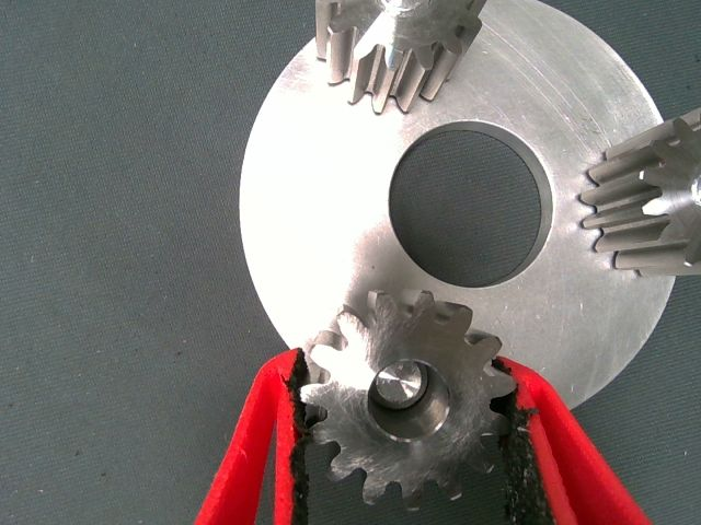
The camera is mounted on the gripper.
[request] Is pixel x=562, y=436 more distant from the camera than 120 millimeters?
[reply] no
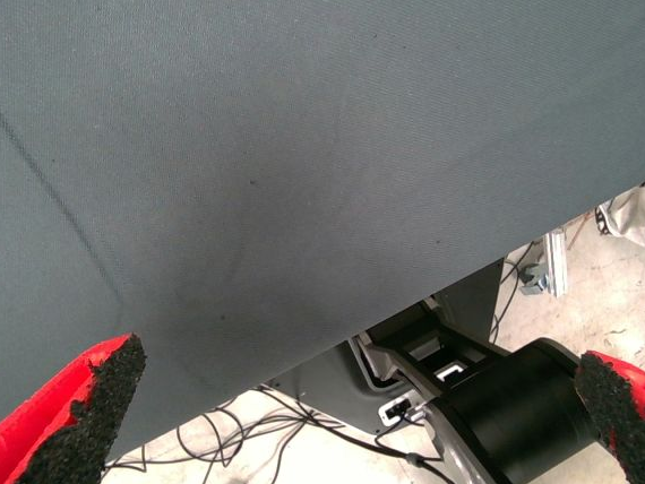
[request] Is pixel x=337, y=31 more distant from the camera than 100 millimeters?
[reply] yes
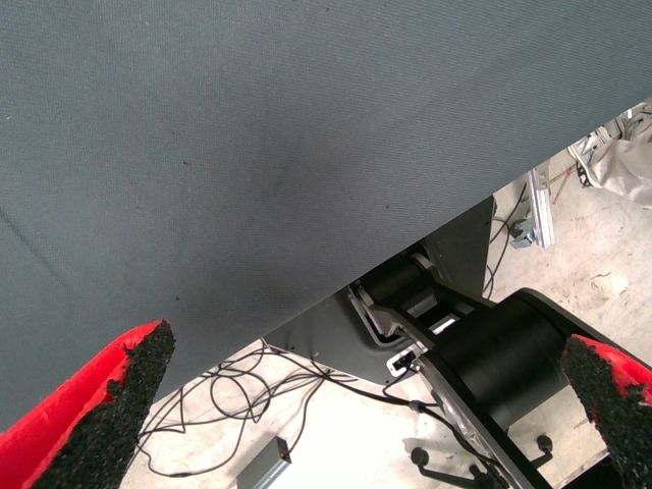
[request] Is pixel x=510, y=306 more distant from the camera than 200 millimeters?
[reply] yes
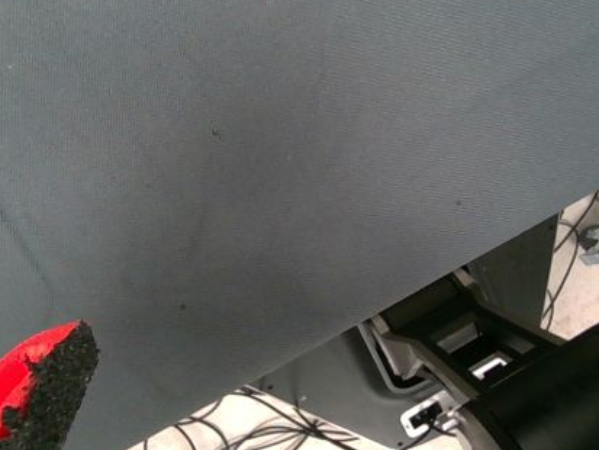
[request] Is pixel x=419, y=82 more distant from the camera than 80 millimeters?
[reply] yes
